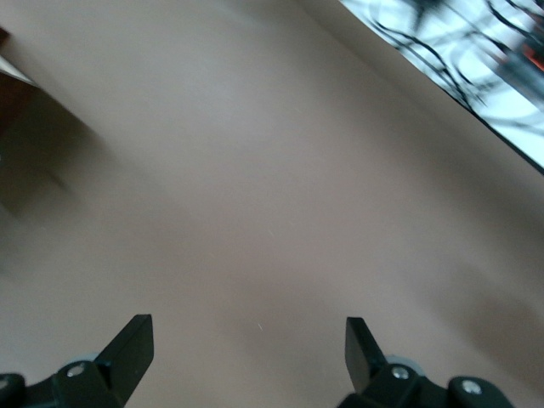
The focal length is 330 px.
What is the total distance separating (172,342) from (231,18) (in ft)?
1.661

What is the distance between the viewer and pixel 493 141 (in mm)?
488

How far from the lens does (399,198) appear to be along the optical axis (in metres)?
0.494

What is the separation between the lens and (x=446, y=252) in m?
0.493

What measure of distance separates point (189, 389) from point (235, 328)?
4.79 inches

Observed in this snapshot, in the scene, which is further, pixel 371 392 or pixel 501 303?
pixel 501 303

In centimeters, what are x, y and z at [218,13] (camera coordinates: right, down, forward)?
(-8.5, -29.2, 49.6)

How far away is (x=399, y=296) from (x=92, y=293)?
0.473 m

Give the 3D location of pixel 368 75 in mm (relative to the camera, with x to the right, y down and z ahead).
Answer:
(142, -196, 492)

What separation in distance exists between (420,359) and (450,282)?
0.127 metres

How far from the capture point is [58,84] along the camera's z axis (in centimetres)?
50.4

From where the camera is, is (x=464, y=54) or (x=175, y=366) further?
(x=175, y=366)

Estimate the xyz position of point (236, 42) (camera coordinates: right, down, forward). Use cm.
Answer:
(-5.7, -24.8, 49.6)

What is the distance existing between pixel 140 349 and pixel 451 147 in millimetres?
501

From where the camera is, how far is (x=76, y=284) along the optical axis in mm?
510

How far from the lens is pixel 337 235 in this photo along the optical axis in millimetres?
497

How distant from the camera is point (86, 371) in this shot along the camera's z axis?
0.106 m

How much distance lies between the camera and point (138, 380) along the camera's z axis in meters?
0.135

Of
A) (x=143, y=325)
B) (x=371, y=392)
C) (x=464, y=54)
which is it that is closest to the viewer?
(x=371, y=392)

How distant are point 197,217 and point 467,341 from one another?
451 millimetres

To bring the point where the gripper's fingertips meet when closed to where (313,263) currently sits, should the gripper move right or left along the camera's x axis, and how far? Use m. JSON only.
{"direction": "right", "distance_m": 0.070}

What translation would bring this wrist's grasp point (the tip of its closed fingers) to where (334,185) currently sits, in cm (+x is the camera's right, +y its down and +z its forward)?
(10.2, -8.9, 33.2)

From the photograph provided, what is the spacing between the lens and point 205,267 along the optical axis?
503 mm

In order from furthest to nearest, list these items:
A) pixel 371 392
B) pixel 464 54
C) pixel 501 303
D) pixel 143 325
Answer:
pixel 501 303 > pixel 464 54 > pixel 143 325 > pixel 371 392

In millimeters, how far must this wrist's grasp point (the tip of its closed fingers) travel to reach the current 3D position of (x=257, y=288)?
345

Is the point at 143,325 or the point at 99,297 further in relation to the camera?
the point at 99,297

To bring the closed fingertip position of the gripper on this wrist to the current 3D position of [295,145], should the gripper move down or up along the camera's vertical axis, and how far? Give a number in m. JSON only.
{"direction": "up", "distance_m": 0.149}
